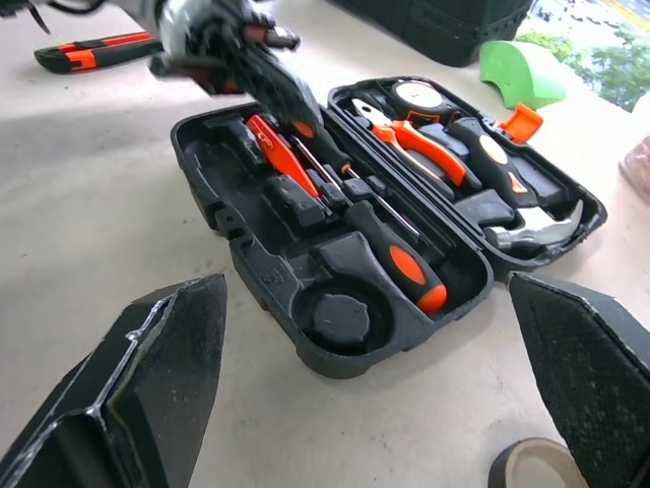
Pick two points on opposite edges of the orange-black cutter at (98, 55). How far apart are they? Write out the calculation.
Real size ≈ 2.9 cm
Edges: (96, 40), (101, 68)
Size in the image = √((101 - 96)² + (68 - 40)²) = 28 px
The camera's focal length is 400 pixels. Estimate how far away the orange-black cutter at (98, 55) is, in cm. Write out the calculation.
Depth = focal length · real size / size in the image = 400 · 2.9 / 28 = 41.4 cm
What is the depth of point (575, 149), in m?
0.405
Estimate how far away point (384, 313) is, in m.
0.230
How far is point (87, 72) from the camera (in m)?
0.384
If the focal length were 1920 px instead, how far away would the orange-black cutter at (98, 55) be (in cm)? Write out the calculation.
Depth = focal length · real size / size in the image = 1920 · 2.9 / 28 = 198.9 cm
